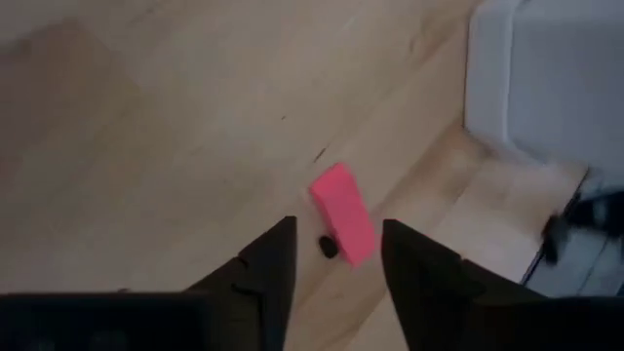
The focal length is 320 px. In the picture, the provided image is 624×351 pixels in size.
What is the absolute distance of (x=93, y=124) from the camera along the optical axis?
0.10 m

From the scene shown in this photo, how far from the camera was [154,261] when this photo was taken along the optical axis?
0.11 metres

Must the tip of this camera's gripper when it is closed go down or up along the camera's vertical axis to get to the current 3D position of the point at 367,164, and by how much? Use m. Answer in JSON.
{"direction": "up", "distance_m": 0.026}

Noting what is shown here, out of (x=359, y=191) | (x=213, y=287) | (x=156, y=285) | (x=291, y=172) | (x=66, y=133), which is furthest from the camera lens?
(x=359, y=191)

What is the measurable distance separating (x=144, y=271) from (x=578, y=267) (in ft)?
1.52

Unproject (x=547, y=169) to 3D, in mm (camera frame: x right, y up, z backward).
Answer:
(215, 8, -288)

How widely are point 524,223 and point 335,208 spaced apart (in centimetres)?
22.3

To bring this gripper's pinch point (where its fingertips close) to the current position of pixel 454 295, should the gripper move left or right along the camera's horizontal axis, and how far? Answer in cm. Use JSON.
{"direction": "right", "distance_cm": 1.7}

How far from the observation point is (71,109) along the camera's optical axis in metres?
0.09

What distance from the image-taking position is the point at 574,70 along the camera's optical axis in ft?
0.47

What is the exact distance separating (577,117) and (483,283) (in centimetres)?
13.5

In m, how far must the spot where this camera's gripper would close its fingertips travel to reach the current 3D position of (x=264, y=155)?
0.05

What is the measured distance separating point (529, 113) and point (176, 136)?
0.17 meters

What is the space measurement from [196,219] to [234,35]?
0.07 meters

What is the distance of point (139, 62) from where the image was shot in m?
0.10

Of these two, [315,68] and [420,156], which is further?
[420,156]

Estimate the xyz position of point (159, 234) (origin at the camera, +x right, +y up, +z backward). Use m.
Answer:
(-0.056, -0.020, -0.113)

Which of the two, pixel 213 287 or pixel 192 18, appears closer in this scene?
pixel 213 287

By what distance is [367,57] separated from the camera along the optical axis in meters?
0.15

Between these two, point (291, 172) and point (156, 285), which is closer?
point (156, 285)

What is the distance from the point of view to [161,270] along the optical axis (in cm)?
11.6

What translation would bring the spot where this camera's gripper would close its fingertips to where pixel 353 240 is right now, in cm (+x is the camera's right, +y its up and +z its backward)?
(1.0, -1.2, -5.0)

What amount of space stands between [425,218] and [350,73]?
106 millimetres

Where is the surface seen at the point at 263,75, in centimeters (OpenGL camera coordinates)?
(-2.0, 4.0, -12.3)

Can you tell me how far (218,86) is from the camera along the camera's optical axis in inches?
4.49

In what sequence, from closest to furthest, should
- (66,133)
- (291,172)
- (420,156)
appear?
(66,133) < (291,172) < (420,156)

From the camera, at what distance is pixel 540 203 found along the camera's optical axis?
0.29 meters
